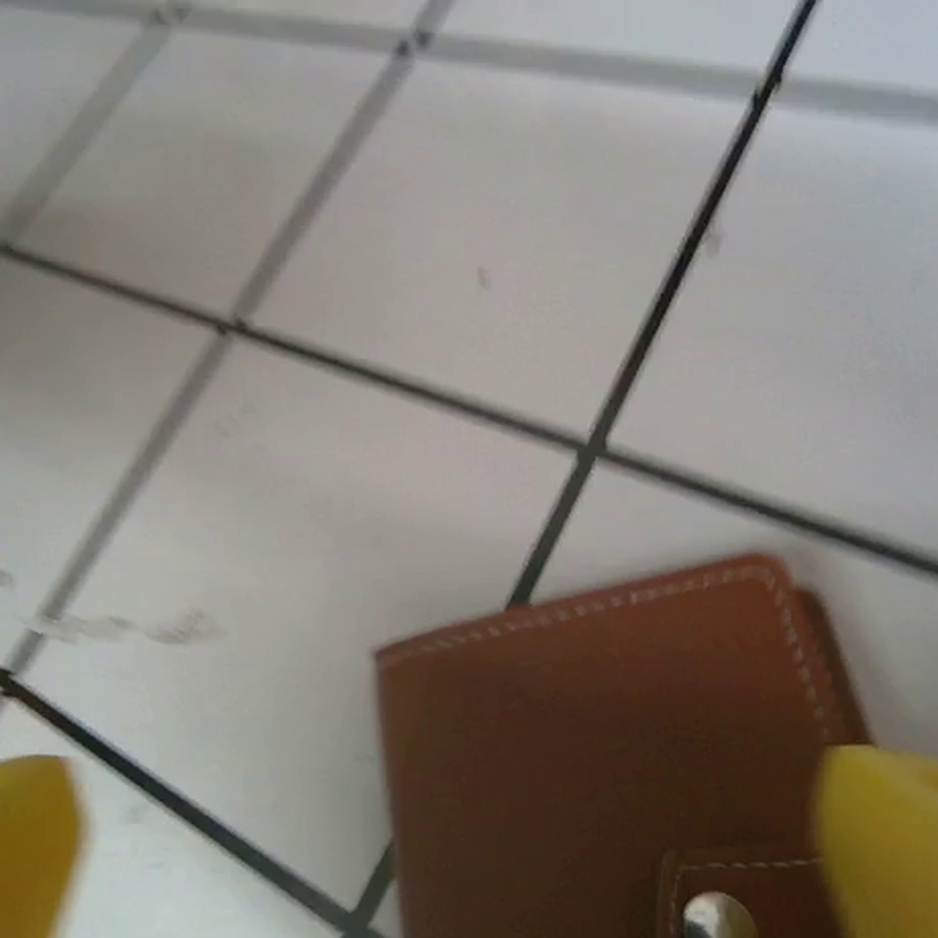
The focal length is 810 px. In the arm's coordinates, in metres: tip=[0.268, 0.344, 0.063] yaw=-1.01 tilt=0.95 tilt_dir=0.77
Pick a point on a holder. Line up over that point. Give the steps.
Holder: pixel (596, 745)
Spot straight below the gripper: (532, 825)
Gap right in the picture ≈ 0.012 m
Gap up in the picture ≈ 0.012 m
Picture right, in the arm's axes = (cos(yaw), sin(yaw)) = (cos(-1.01), sin(-1.01)) = (0.532, -0.847)
Picture up, in the arm's axes = (-sin(yaw), cos(yaw)) = (0.847, 0.532)
Move = gap right × picture right + gap up × picture up = 0.012 × (0.532, -0.847) + 0.012 × (0.847, 0.532) = (0.017, -0.004) m
New position = tip + move = (0.268, 0.344) + (0.017, -0.004) = (0.285, 0.340) m
Distance to move = √(0.017² + (-0.004)²) = 0.017 m
Lined up before the move (within 0.02 m)? 0.017 < 0.02, so yes
